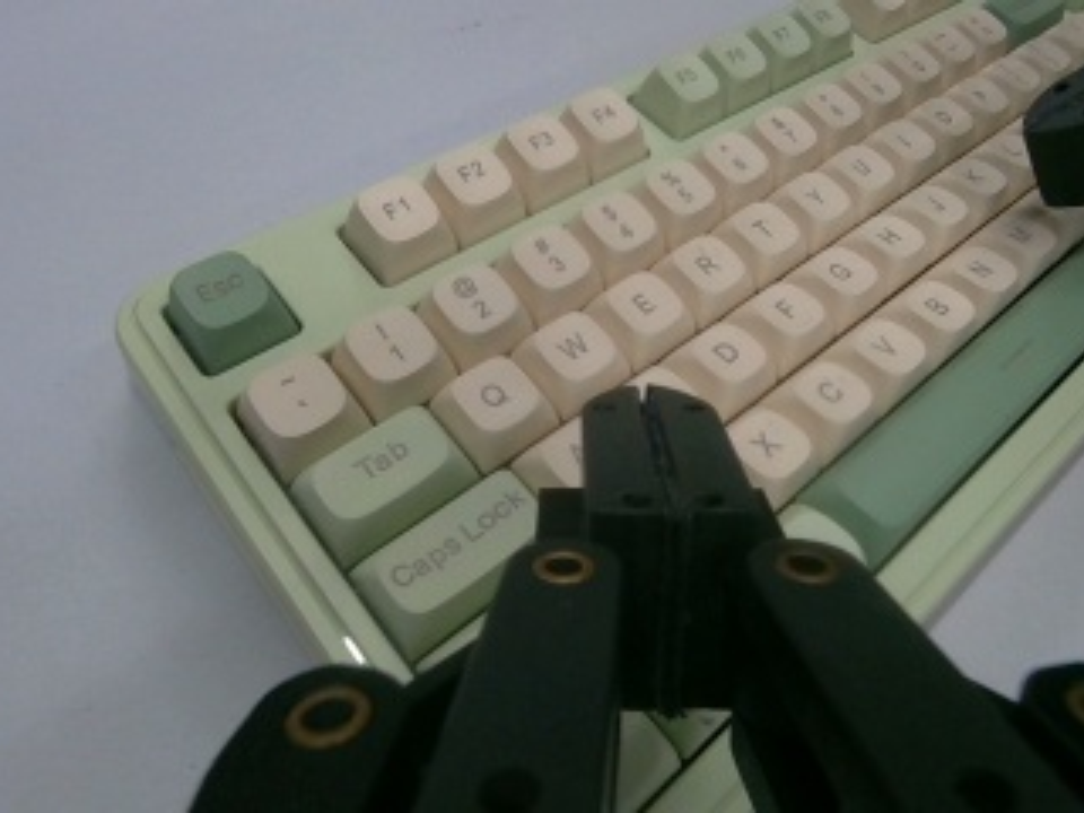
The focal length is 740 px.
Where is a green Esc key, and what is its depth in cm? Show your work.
Location: (228, 313)
Opposite edges: (176, 333), (273, 285)
Size in the image = √((273 − 176)² + (333 − 285)²) = 108 px
Actual size ≈ 2.0 cm
Distance = focal length × actual size / size in the image = 740 × 2.0 / 108 = 13.7 cm
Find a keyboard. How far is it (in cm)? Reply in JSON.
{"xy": [757, 232], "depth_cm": 16.5}
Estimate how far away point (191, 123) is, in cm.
22.1
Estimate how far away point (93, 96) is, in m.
0.224
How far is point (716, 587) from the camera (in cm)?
7.6
